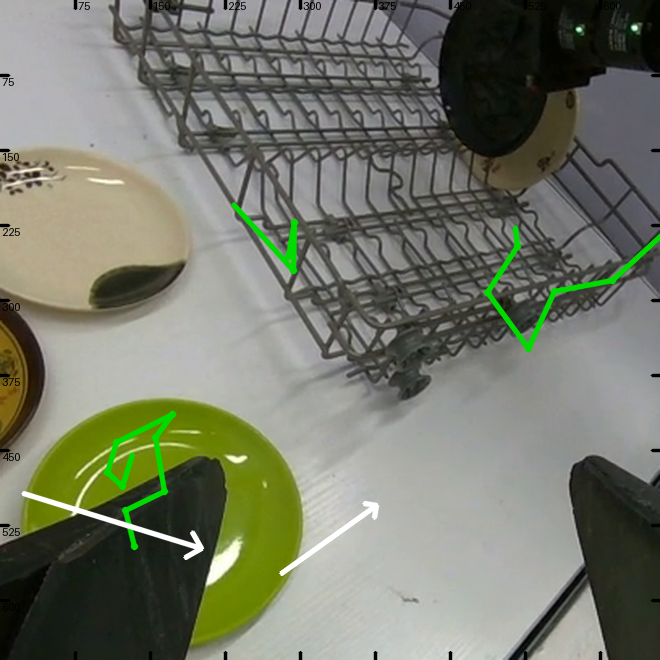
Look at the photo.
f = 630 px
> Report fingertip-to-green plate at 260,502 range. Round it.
11 inches
